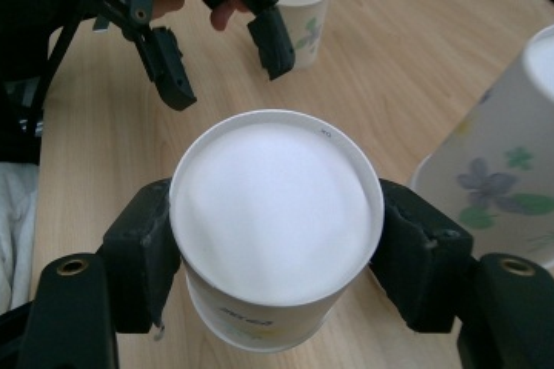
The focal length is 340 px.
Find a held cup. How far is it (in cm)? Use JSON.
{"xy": [276, 231], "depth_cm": 8.4}
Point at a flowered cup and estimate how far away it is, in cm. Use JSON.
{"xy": [510, 154], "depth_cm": 11.5}
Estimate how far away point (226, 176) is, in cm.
9.2
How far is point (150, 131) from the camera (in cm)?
33.9
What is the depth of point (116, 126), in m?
0.35
